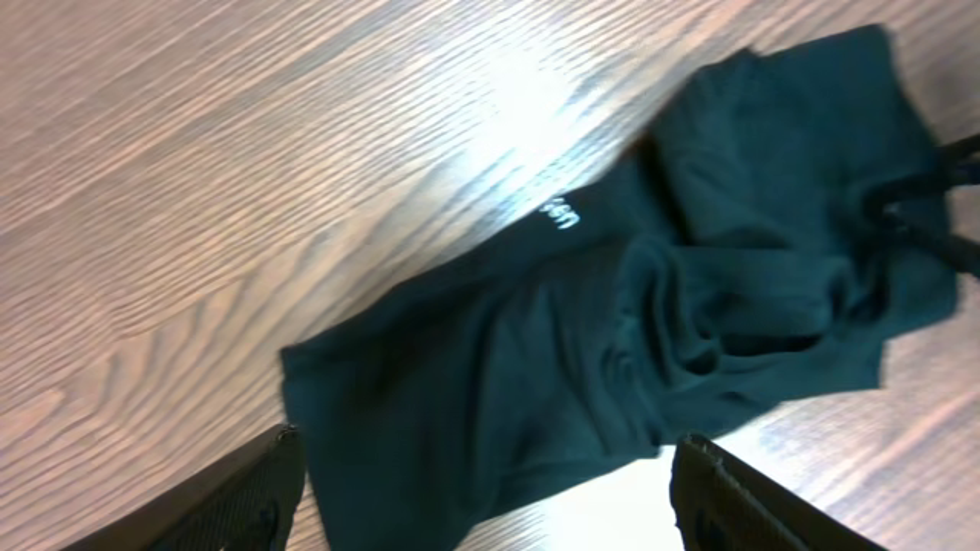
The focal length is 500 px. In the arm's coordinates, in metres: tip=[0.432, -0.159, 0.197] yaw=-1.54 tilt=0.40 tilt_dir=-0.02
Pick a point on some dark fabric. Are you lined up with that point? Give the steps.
Dark fabric: pixel (610, 334)
Spot straight below the gripper: (482, 317)
Error right in the picture ≈ 0.069 m
Error up in the picture ≈ -0.006 m
Picture right, in the arm's axes = (cos(yaw), sin(yaw)) = (cos(-1.54), sin(-1.54)) = (0.031, -1.000)
Picture up, in the arm's axes = (-sin(yaw), cos(yaw)) = (1.000, 0.031)
Move = error right * picture right + error up * picture up = 0.069 * (0.031, -1.000) + (-0.006) * (1.000, 0.031) = (-0.004, -0.069) m
New position = tip + move = (0.432, -0.159) + (-0.004, -0.069) = (0.428, -0.228) m
Length of the move = sqrt((-0.004)^2 + (-0.069)^2) = 0.069 m
Lined up (within 0.02 m)? 0.069 >= 0.02, so no
